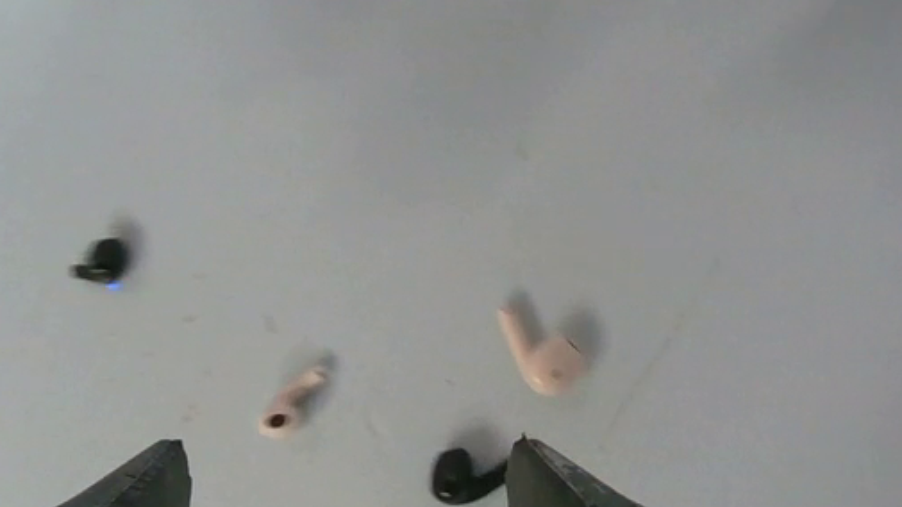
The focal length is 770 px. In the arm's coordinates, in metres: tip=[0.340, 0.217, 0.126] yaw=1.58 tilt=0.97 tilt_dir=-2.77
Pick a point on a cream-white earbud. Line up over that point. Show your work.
Cream-white earbud: pixel (284, 415)
Where the gripper would land: (503, 417)
Error right in the image ~ -0.075 m
Error up in the image ~ -0.001 m
Image right, in the arm's axes = (cos(yaw), sin(yaw)) = (cos(1.58), sin(1.58)) = (-0.009, 1.000)
Image up, in the arm's axes = (-sin(yaw), cos(yaw)) = (-1.000, -0.009)
Move = error right * image right + error up * image up = -0.075 * (-0.009, 1.000) + (-0.001) * (-1.000, -0.009) = (0.002, -0.075) m
New position = tip + move = (0.340, 0.217) + (0.002, -0.075) = (0.342, 0.142) m
Length of the move = sqrt(0.002**2 + (-0.075)**2) = 0.075 m
Already lined up (within 0.02 m)? 0.075 >= 0.02, so no
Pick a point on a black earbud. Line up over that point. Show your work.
Black earbud: pixel (458, 486)
Where the gripper would land: (503, 417)
Error right in the image ~ -0.012 m
Error up in the image ~ -0.022 m
Image right, in the arm's axes = (cos(yaw), sin(yaw)) = (cos(1.58), sin(1.58)) = (-0.009, 1.000)
Image up, in the arm's axes = (-sin(yaw), cos(yaw)) = (-1.000, -0.009)
Move = error right * image right + error up * image up = -0.012 * (-0.009, 1.000) + (-0.022) * (-1.000, -0.009) = (0.022, -0.012) m
New position = tip + move = (0.340, 0.217) + (0.022, -0.012) = (0.362, 0.205) m
Length of the move = sqrt(0.022**2 + (-0.012)**2) = 0.025 m
Already lined up (within 0.02 m)? 0.025 >= 0.02, so no
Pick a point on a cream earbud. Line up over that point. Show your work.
Cream earbud: pixel (552, 361)
Where the gripper would land: (503, 417)
Error right in the image ~ 0.016 m
Error up in the image ~ 0.018 m
Image right, in the arm's axes = (cos(yaw), sin(yaw)) = (cos(1.58), sin(1.58)) = (-0.009, 1.000)
Image up, in the arm's axes = (-sin(yaw), cos(yaw)) = (-1.000, -0.009)
Move = error right * image right + error up * image up = 0.016 * (-0.009, 1.000) + 0.018 * (-1.000, -0.009) = (-0.018, 0.016) m
New position = tip + move = (0.340, 0.217) + (-0.018, 0.016) = (0.322, 0.233) m
Length of the move = sqrt((-0.018)**2 + 0.016**2) = 0.024 m
Already lined up (within 0.02 m)? 0.024 >= 0.02, so no
